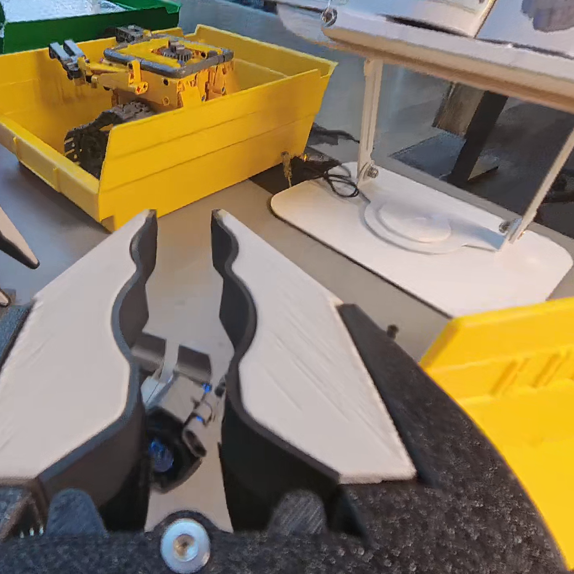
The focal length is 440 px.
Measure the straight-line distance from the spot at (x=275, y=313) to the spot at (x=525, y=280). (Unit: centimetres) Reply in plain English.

The distance of the spot at (x=275, y=313) from the spot at (x=525, y=280) is about 36.0 cm.

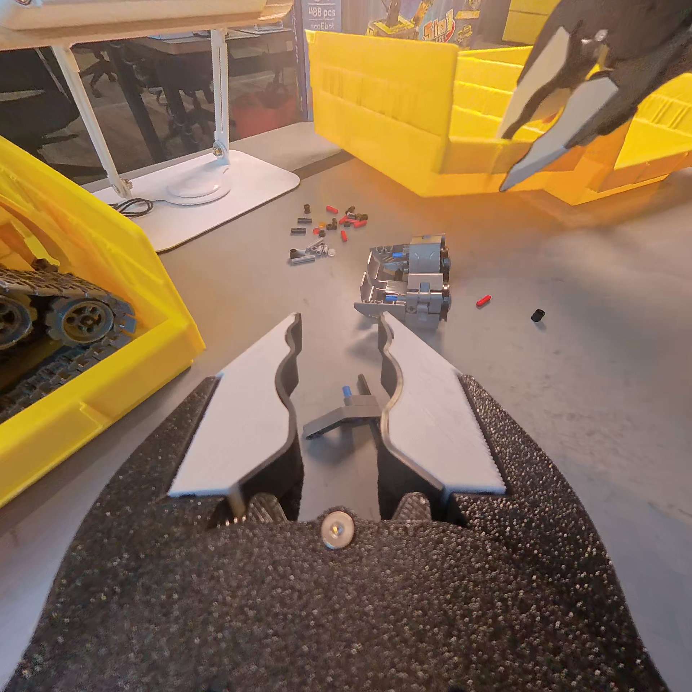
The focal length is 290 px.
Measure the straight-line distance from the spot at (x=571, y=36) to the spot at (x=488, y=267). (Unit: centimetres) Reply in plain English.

The distance of the spot at (x=571, y=36) from the spot at (x=488, y=267) is about 16.9 cm.

